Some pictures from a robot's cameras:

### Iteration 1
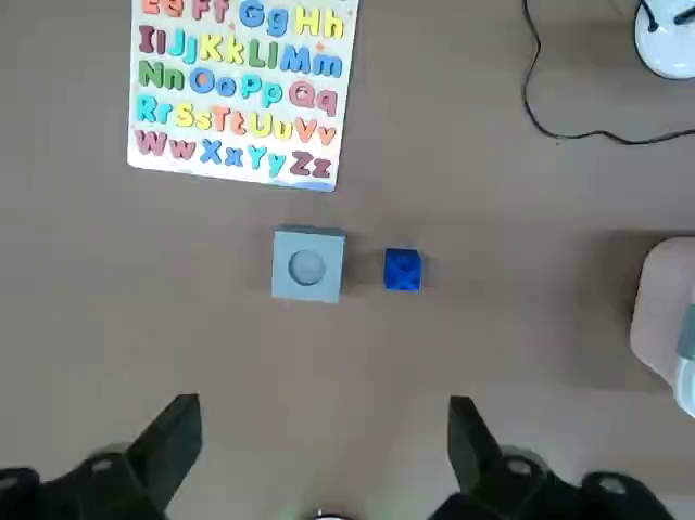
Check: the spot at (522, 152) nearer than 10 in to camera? no
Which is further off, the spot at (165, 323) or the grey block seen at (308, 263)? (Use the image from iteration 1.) the spot at (165, 323)
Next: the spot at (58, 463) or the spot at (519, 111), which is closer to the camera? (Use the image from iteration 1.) the spot at (519, 111)

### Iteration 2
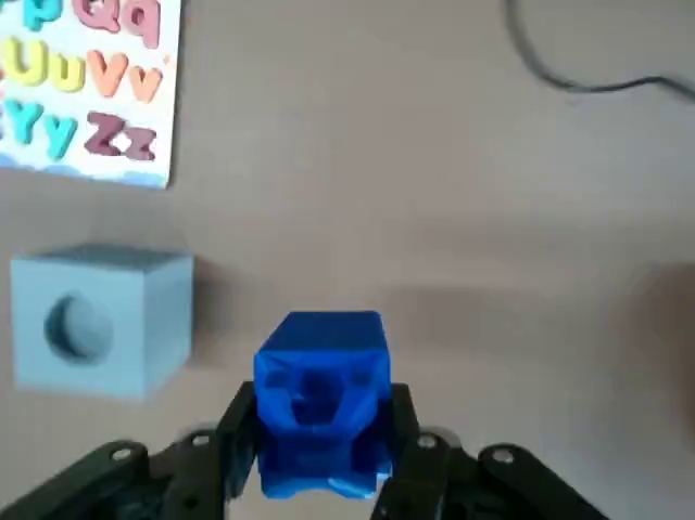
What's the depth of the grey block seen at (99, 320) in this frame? about 11.5 in

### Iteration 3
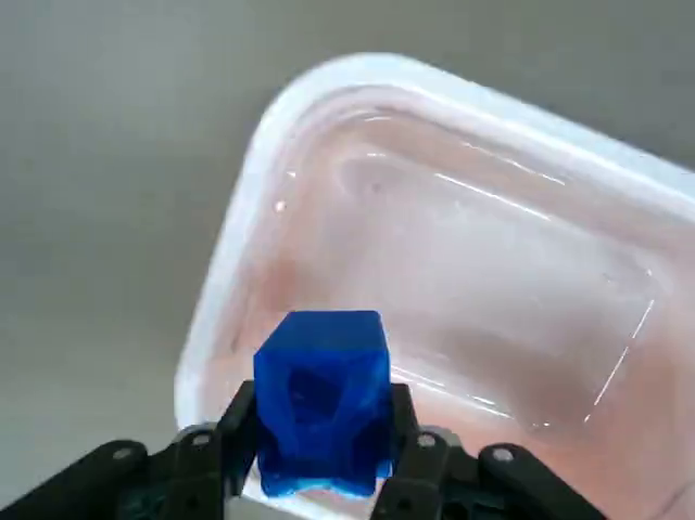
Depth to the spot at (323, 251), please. about 12.7 in
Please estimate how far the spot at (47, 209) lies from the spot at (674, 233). about 18.9 in
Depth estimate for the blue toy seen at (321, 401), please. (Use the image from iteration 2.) about 5.3 in
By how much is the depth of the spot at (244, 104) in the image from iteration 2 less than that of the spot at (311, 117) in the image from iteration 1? 9.9 in
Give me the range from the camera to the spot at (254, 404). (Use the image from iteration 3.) about 5.3 in
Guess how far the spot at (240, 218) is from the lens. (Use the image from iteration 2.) about 13.6 in
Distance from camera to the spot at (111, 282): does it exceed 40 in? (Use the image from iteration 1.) no
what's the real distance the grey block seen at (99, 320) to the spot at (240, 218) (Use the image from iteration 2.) about 5.0 in
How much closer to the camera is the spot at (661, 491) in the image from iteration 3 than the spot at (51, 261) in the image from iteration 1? 13.3 in
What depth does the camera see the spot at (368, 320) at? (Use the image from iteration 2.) about 7.2 in
